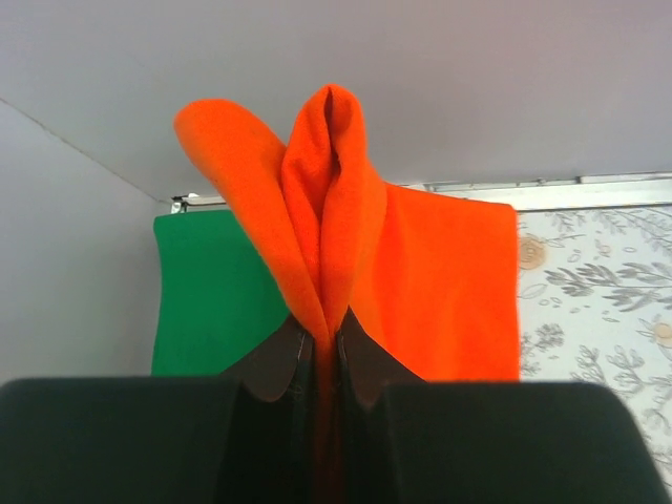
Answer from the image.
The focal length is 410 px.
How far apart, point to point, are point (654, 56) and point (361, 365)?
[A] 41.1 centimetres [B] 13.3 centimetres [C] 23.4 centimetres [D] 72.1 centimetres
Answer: C
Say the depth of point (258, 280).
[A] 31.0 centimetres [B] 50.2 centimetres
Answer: A
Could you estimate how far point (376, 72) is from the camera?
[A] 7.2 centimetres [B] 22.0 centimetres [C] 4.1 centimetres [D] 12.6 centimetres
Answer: B
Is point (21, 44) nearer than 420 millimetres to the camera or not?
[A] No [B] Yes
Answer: B
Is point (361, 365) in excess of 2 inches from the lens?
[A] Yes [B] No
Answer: A
